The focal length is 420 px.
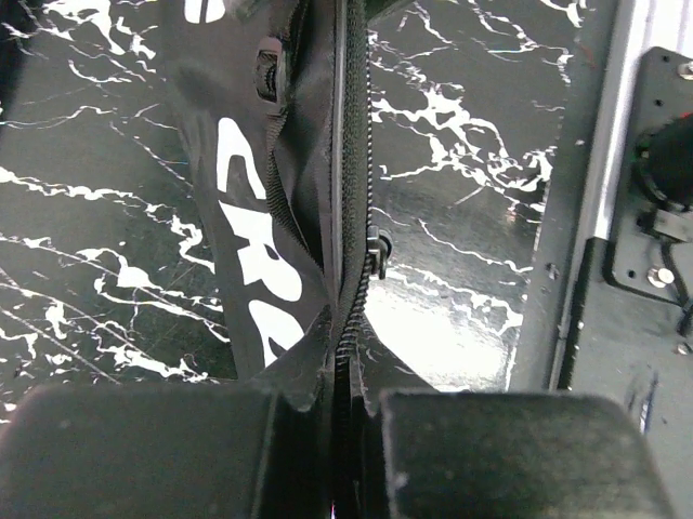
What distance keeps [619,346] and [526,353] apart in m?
0.069

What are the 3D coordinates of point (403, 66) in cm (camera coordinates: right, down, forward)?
(4.1, -14.5, 31.0)

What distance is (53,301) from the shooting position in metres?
0.253

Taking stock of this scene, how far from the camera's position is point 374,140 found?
0.977 ft

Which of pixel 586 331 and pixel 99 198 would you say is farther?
pixel 586 331

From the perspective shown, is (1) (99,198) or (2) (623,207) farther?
(2) (623,207)

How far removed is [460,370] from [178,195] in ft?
0.717

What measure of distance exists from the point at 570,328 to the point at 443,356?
10.1cm

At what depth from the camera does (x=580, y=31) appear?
340 mm

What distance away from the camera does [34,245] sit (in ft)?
0.839

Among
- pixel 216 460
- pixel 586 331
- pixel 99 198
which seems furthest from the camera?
pixel 586 331

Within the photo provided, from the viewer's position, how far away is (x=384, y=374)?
0.087 meters

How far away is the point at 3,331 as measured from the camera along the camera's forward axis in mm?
246

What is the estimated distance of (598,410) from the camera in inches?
1.30

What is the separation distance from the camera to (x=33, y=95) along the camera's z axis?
0.884 feet

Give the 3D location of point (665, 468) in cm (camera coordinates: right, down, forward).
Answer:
(21.8, 14.1, 28.7)

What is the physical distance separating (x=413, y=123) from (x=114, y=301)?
0.232 metres
